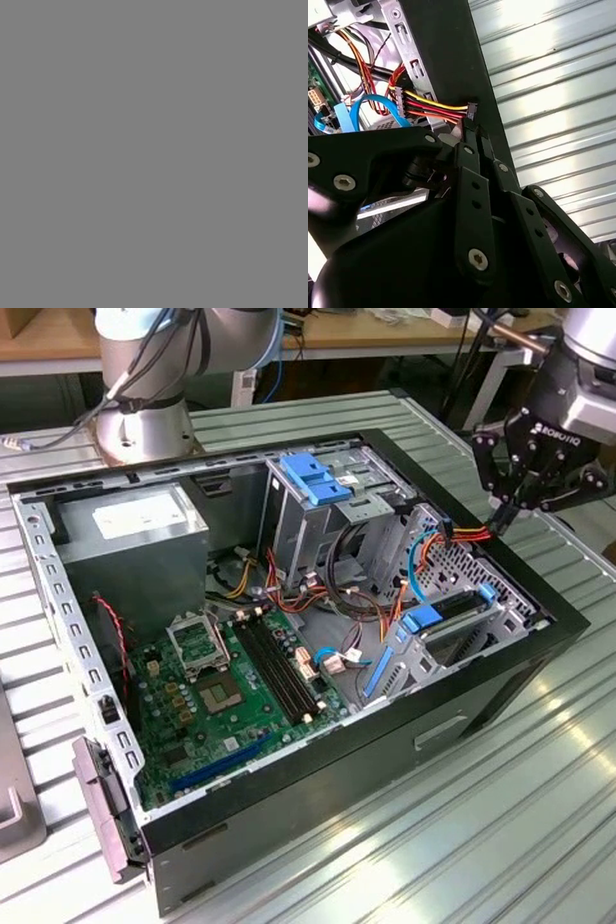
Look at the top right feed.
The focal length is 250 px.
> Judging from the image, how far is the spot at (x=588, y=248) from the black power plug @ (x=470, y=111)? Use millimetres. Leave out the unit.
94
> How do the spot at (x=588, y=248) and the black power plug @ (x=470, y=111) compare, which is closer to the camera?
spot at (x=588, y=248)
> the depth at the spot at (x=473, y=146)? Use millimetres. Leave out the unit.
133
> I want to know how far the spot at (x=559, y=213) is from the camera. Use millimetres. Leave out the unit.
116
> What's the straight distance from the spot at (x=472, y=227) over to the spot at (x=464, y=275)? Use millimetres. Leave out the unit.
17
